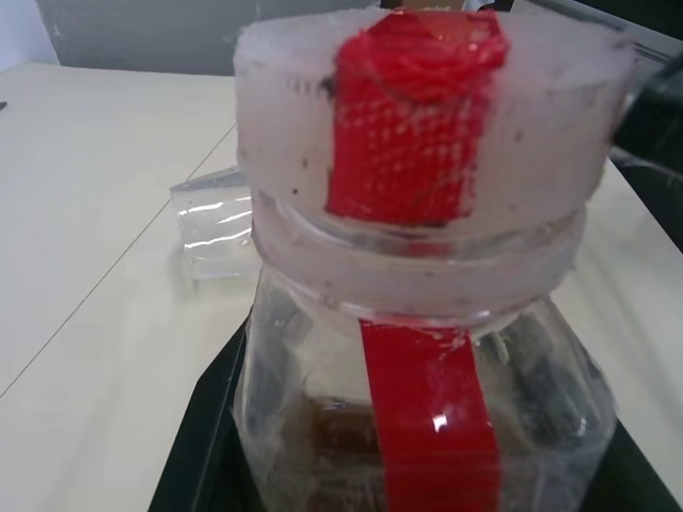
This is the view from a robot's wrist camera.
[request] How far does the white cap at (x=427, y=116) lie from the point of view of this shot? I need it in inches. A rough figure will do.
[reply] 3 in
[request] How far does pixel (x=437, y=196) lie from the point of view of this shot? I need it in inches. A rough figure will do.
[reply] 3 in
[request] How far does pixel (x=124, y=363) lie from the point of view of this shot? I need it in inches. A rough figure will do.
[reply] 9 in
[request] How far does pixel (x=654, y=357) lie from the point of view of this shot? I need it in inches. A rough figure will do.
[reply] 9 in
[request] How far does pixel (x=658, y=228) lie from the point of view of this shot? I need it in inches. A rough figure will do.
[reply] 13 in
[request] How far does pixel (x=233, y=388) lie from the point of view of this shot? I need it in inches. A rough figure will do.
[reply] 3 in
